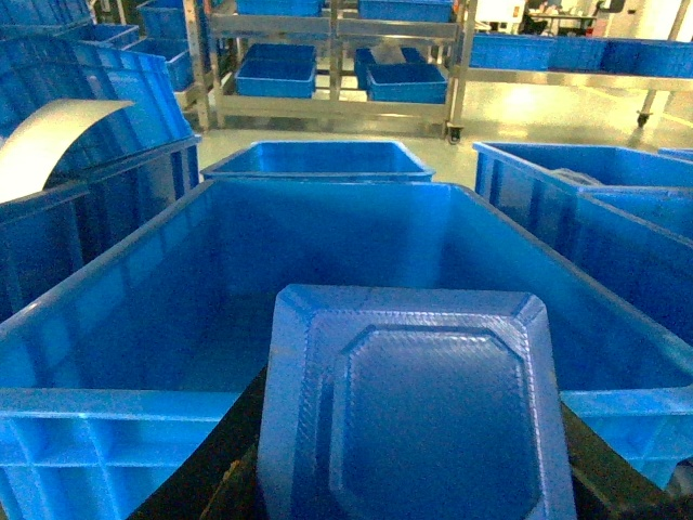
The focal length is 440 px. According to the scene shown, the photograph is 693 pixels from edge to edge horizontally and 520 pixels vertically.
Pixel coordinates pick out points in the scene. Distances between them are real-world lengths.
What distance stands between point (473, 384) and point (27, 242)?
0.488 m

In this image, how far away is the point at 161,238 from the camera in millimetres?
358

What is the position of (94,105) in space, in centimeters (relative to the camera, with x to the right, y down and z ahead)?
(-30.2, -19.3, 50.2)

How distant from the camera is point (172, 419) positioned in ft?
0.489

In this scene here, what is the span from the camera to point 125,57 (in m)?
0.700

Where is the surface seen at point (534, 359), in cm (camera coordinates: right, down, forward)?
(2.7, 1.3, 6.6)

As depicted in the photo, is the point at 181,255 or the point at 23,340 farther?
the point at 181,255

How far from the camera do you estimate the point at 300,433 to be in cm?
6.4

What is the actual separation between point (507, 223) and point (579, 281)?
12.6cm

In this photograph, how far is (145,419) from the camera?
5.87 inches

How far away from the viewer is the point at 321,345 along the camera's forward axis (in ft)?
0.209

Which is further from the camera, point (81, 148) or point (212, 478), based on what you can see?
point (81, 148)

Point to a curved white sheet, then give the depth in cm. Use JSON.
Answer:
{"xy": [44, 134], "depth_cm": 46.5}

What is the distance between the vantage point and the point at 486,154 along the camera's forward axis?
34.77 inches

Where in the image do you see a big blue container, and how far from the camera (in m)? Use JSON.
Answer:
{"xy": [109, 402], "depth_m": 0.153}

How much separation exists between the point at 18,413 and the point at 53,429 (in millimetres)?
15

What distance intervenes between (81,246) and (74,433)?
0.423 m

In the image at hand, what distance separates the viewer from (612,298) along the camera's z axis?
0.251m

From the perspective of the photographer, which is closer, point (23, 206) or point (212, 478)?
point (212, 478)
